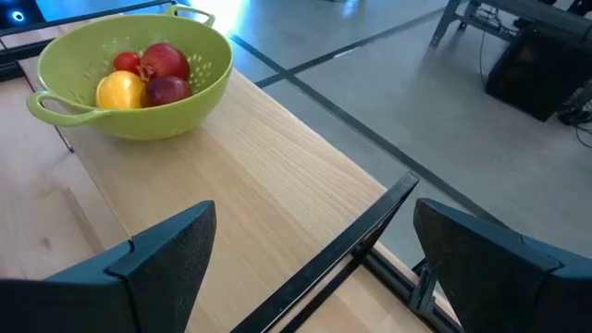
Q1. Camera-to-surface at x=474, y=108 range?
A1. Approx. 214 centimeters.

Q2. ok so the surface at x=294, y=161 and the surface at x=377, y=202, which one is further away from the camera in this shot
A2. The surface at x=294, y=161.

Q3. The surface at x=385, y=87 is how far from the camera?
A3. Approx. 220 centimeters.

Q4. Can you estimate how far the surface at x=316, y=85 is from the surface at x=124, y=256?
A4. Approx. 216 centimeters.

